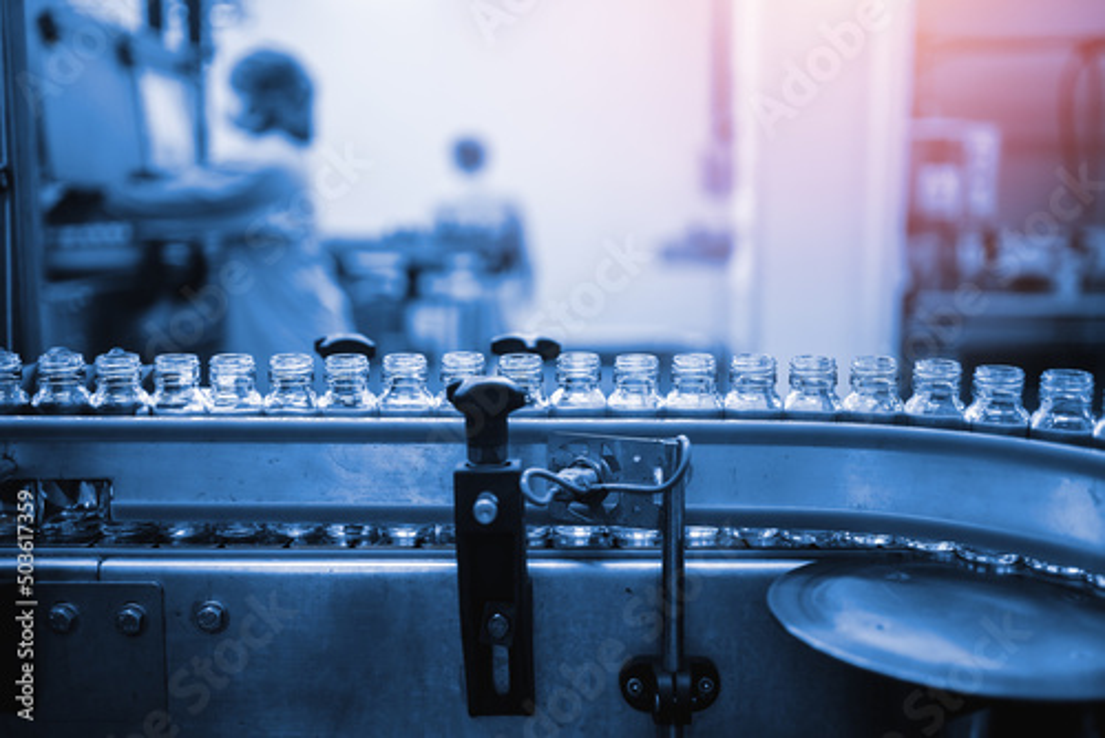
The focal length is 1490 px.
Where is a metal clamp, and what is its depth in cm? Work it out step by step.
Location: (493, 555)
Edge pixels: (485, 378), (502, 714)
Size in the image = sqrt((502 - 485)**2 + (714 - 378)**2) = 336 px
True size ~ 12.9 cm
Depth = focal length * true size / size in the image = 1490 * 12.9 / 336 = 57.2 cm
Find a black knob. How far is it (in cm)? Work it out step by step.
Location: (485, 414)
Edge pixels: (482, 376), (491, 465)
Size in the image = sqrt((491 - 482)**2 + (465 - 376)**2) = 89 px
True size ~ 3.3 cm
Depth = focal length * true size / size in the image = 1490 * 3.3 / 89 = 55.2 cm
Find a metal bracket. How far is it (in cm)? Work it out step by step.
Location: (670, 688)
Edge pixels: (619, 683), (719, 690)
Size in the image = sqrt((719 - 619)**2 + (690 - 683)**2) = 100 px
True size ~ 4.2 cm
Depth = focal length * true size / size in the image = 1490 * 4.2 / 100 = 62.6 cm
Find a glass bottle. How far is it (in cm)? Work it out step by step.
Location: (1066, 407)
Edge pixels: (1061, 443), (1070, 370)
Size in the image = sqrt((1070 - 1061)**2 + (443 - 370)**2) = 74 px
True size ~ 3.0 cm
Depth = focal length * true size / size in the image = 1490 * 3.0 / 74 = 60.4 cm
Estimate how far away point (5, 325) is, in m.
0.81
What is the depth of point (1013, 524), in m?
0.60
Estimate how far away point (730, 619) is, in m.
0.63
